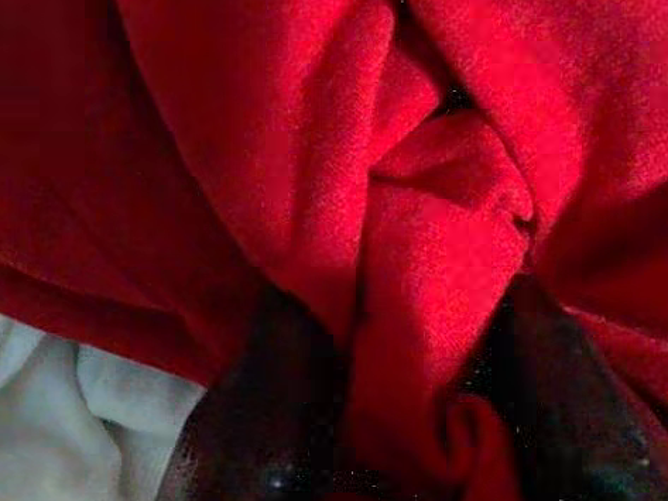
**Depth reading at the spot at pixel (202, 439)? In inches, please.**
2.4 inches.

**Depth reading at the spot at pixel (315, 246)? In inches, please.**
2.6 inches.

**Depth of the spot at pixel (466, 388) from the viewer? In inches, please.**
2.8 inches.

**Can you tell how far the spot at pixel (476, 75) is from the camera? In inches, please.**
2.7 inches.

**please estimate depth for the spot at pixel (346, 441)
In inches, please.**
2.8 inches.

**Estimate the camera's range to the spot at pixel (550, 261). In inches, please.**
3.3 inches.

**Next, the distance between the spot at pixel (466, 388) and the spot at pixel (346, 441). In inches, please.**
0.6 inches.

